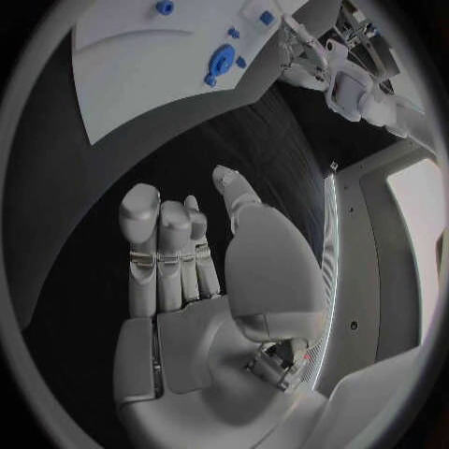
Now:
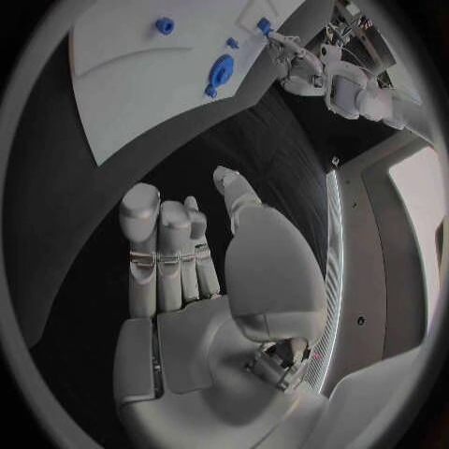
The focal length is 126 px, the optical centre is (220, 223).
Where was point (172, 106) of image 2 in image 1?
[170, 90]
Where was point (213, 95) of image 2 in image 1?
[212, 85]
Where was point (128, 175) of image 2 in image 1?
[122, 159]
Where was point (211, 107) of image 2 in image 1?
[211, 97]
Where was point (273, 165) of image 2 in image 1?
[272, 164]
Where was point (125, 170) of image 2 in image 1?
[119, 154]
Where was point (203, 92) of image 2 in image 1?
[202, 80]
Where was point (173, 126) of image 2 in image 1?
[170, 113]
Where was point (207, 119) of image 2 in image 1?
[206, 110]
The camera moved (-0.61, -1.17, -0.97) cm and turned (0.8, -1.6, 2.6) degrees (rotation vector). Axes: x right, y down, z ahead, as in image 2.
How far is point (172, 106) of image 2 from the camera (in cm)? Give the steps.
Match in image 1: (170, 90)
Lens distortion: too large to triangulate
Depth ~ 17.5 cm
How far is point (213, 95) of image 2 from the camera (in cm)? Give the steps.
Match in image 1: (212, 85)
Lens distortion: too large to triangulate
Depth ~ 21.3 cm
